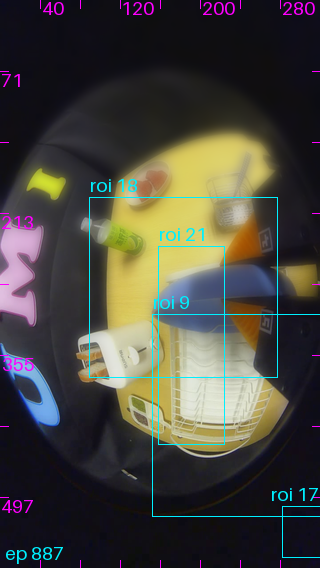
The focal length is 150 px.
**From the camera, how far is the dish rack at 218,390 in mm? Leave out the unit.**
239

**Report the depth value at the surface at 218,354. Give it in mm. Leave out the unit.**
256

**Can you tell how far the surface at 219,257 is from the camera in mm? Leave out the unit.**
289

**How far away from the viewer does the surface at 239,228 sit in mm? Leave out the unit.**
261

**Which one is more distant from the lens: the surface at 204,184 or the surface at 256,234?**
surface at 204,184

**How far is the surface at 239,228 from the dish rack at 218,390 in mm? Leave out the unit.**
367

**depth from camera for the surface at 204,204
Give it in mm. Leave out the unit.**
312

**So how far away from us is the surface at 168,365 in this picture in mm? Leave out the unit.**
324

